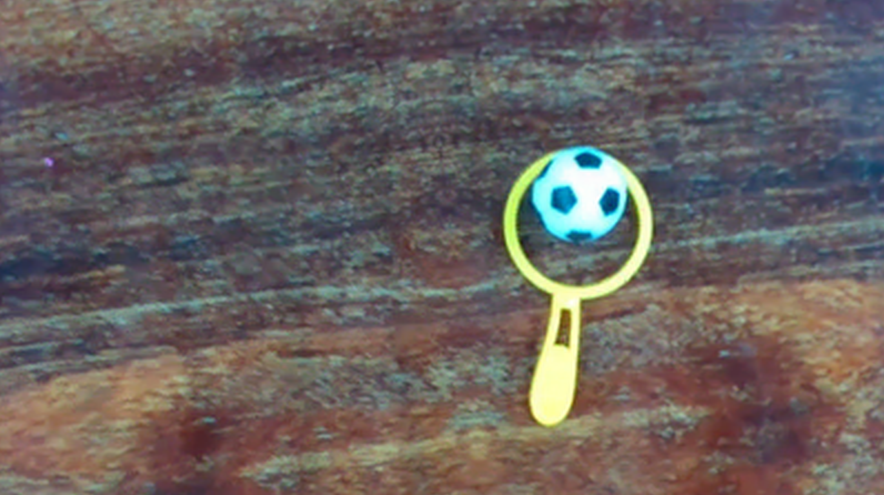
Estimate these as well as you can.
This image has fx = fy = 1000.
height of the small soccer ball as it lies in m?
about 0.033 m
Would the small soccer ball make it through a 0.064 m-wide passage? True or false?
true
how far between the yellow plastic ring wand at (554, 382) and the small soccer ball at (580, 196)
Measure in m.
about 0.074 m
